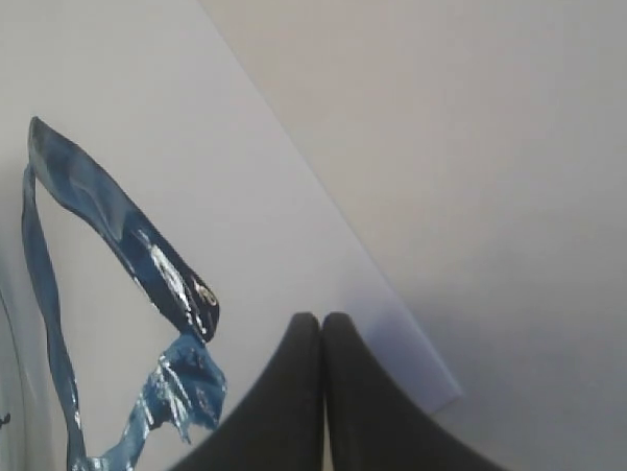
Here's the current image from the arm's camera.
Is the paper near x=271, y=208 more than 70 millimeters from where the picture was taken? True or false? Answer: True.
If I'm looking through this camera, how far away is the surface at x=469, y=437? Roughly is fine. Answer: About 114 millimeters.
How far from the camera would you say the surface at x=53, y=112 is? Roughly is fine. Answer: About 240 millimeters.
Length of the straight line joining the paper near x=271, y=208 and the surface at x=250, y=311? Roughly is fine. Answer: About 33 millimeters.
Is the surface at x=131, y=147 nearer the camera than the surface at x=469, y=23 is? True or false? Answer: False.
